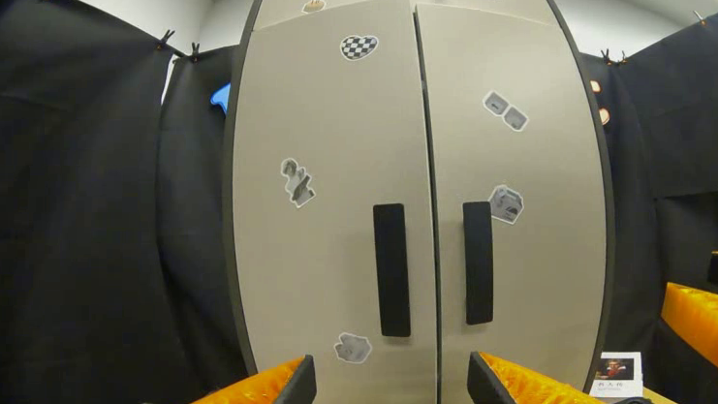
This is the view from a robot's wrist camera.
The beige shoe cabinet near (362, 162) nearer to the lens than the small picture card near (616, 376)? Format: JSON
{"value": true}
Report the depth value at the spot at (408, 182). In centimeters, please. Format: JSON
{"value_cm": 32.8}
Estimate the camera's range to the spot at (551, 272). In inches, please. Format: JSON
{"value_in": 11.9}
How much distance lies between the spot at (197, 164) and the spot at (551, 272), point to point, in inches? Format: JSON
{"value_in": 38.5}
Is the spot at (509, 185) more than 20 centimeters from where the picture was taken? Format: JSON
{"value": true}
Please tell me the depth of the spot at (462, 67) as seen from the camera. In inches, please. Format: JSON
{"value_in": 13.2}
